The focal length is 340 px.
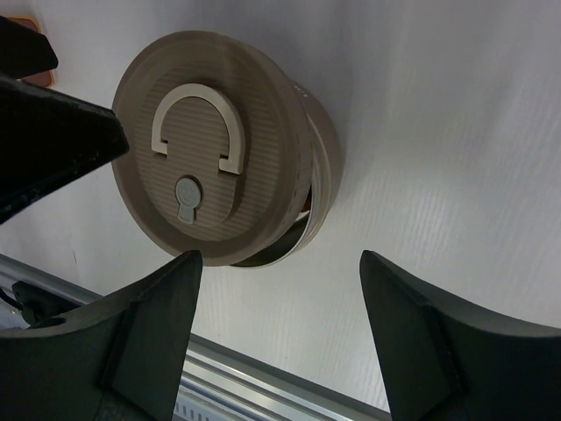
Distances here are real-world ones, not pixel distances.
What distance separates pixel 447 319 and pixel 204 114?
13.3 cm

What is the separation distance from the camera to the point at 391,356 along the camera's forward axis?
0.111 m

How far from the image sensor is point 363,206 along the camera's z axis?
0.726ft

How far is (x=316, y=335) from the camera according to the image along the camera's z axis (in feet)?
0.924

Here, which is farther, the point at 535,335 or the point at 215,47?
the point at 215,47

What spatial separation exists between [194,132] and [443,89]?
0.130 m

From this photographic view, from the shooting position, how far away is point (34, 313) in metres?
0.436

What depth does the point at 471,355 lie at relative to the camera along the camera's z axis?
6.4 centimetres

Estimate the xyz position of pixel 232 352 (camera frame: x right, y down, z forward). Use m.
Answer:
(-0.050, 0.136, 0.337)

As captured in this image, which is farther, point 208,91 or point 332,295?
point 332,295

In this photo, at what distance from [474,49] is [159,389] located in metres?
0.197

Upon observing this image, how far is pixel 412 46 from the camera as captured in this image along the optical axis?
0.176 metres

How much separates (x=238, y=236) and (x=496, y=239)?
148mm

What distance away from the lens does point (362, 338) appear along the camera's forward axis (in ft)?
0.871

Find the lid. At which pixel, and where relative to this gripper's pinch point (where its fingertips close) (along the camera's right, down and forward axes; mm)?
(215,149), offset (-31, -50, 15)

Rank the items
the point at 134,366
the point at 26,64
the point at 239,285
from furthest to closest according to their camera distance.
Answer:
the point at 239,285
the point at 26,64
the point at 134,366

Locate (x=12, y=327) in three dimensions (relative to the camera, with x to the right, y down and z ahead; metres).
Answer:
(-0.409, 0.171, 0.512)

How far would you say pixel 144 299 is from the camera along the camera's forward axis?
3.62 inches
